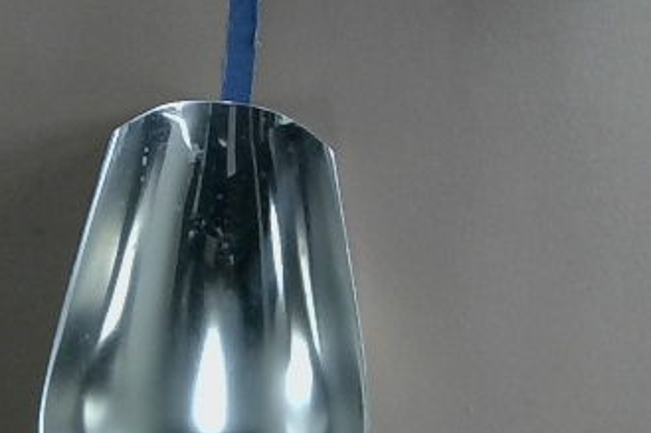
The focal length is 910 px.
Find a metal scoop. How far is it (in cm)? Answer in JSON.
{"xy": [202, 426], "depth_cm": 28.4}
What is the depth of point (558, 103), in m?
0.308
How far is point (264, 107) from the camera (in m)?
0.308
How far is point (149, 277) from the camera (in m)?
0.287
